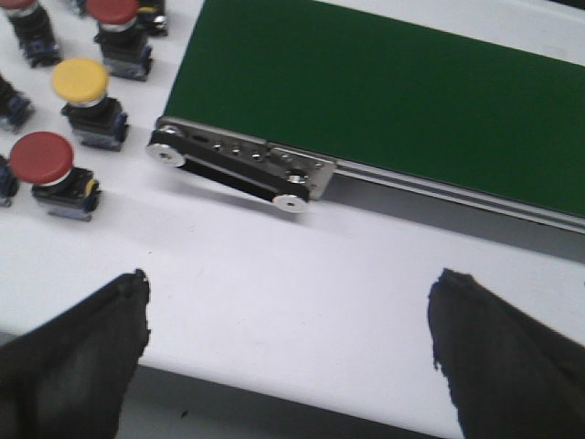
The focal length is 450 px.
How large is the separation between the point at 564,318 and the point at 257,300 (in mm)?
254

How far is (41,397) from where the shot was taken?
0.072 meters

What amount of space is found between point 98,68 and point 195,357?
0.712 feet

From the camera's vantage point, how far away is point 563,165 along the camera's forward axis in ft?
1.134

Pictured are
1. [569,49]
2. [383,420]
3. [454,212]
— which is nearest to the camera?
[383,420]

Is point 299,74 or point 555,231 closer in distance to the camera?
point 299,74

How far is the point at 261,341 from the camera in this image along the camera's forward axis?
331mm

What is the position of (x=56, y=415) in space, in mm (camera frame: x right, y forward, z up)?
(-40, 76, -37)

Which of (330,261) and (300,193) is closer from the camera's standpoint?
(300,193)

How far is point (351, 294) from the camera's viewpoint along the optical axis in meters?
0.355

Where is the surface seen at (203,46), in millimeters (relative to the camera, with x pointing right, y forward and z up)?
(-70, 349, 119)

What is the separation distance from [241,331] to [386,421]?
4.75 inches

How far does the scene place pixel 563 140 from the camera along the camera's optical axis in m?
0.356

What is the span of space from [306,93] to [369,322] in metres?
0.183

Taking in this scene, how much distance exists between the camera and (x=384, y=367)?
336 millimetres

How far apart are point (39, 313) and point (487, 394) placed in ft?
1.039

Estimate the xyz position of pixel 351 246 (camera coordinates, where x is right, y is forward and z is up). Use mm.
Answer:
(48, 373, -39)

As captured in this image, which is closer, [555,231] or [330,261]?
[330,261]

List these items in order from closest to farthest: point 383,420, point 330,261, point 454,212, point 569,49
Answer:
point 383,420
point 330,261
point 454,212
point 569,49

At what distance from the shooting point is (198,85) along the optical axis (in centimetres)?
33.3

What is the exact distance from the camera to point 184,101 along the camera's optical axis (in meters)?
0.325

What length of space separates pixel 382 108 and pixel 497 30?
0.819 ft

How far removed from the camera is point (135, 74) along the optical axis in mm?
403
